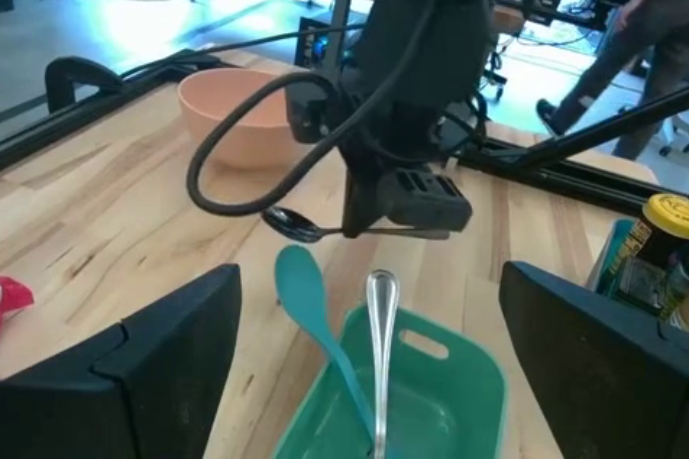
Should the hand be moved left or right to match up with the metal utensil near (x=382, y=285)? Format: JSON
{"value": "right"}
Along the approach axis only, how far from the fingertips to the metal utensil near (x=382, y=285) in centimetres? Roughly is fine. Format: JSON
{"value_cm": 18}
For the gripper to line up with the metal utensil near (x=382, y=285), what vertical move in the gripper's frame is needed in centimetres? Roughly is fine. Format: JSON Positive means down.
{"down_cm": 10}
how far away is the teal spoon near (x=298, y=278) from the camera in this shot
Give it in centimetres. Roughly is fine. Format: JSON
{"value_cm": 31}
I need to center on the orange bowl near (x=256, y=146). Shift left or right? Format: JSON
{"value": "left"}
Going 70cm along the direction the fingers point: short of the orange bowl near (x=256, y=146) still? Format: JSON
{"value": false}
